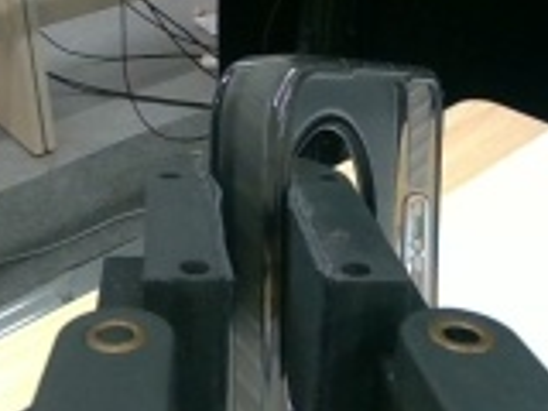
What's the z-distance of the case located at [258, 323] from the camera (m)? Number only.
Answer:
0.102
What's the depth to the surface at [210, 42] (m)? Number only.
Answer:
2.107
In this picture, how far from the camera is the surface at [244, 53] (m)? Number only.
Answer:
1.660
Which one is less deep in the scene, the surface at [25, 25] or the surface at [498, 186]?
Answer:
surface at [498, 186]
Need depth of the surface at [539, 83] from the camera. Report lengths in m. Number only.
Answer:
1.303
